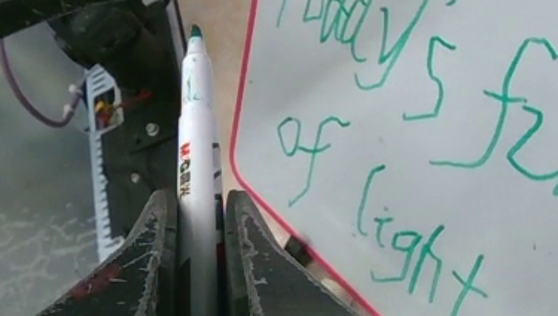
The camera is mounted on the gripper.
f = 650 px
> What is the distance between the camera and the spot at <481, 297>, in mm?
It's roughly 392 mm from the lens.
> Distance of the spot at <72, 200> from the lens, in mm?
I'd say 667 mm.
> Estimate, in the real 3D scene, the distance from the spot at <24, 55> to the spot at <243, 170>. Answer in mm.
It's about 426 mm.
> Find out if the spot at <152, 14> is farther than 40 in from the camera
nope
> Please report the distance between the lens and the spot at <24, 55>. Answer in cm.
Estimated at 82.0 cm.
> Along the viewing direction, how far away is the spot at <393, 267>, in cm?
That's 44.3 cm.
